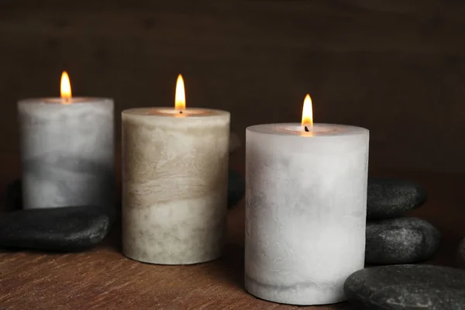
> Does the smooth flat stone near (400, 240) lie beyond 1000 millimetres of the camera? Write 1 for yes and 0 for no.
0
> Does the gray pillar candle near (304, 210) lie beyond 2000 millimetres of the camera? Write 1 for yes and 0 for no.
0
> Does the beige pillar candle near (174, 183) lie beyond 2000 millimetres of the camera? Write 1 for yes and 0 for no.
0
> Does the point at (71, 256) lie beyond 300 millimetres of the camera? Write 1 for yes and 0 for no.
1
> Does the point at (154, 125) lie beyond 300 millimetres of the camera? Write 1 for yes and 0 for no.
1
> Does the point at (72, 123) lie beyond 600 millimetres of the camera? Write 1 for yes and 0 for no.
1
